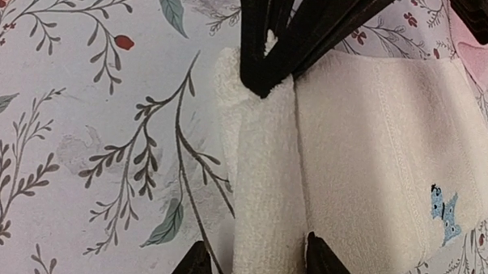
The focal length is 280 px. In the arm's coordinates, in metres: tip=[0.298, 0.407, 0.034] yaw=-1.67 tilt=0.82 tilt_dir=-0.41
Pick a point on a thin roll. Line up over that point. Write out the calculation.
Thin roll: pixel (266, 185)
Spot straight below the gripper: (259, 251)
Gap right in the image ≈ 0.002 m
Gap up in the image ≈ 0.025 m
Image right, in the arm's axes = (cos(yaw), sin(yaw)) = (cos(-1.67), sin(-1.67)) = (-0.099, -0.995)
Image up, in the arm's axes = (-sin(yaw), cos(yaw)) = (0.995, -0.099)
Move = gap right * image right + gap up * image up = 0.002 * (-0.099, -0.995) + 0.025 * (0.995, -0.099) = (0.025, -0.004) m
Target = tip + move = (0.298, 0.407) + (0.025, -0.004) = (0.323, 0.403) m
Distance to move = sqrt(0.025^2 + (-0.004)^2) = 0.025 m
Lined up to begin with (within 0.02 m)? 0.025 >= 0.02, so no
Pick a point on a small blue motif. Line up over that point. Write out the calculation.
Small blue motif: pixel (443, 210)
Spot straight below the gripper: (259, 251)
Gap right in the image ≈ 0.132 m
Gap up in the image ≈ 0.001 m
Image right, in the arm's axes = (cos(yaw), sin(yaw)) = (cos(-1.67), sin(-1.67)) = (-0.099, -0.995)
Image up, in the arm's axes = (-sin(yaw), cos(yaw)) = (0.995, -0.099)
Move = gap right * image right + gap up * image up = 0.132 * (-0.099, -0.995) + 0.001 * (0.995, -0.099) = (-0.012, -0.131) m
Target = tip + move = (0.298, 0.407) + (-0.012, -0.131) = (0.286, 0.276) m
Distance to move = sqrt((-0.012)^2 + (-0.131)^2) = 0.132 m
Lined up to begin with (within 0.02 m)? 0.132 >= 0.02, so no
